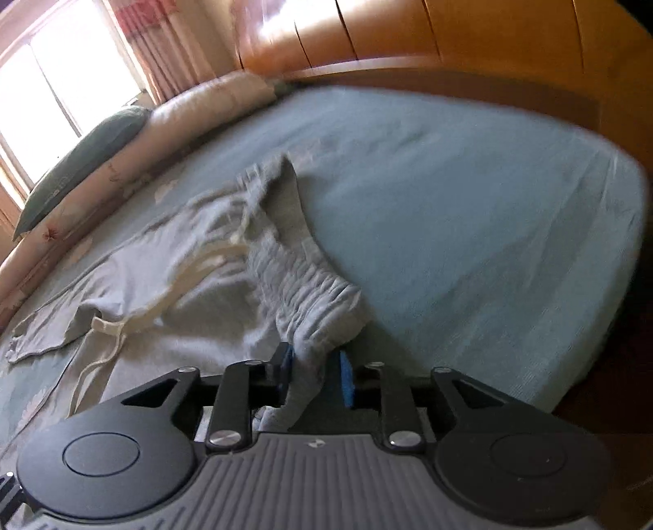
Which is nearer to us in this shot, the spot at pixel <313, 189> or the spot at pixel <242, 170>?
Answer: spot at pixel <313, 189>
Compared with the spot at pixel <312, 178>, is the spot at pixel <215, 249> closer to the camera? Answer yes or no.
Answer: yes
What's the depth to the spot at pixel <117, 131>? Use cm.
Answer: 75.4
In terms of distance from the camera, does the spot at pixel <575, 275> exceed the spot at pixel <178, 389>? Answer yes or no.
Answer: yes
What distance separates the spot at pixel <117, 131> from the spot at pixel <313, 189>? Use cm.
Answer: 86.6
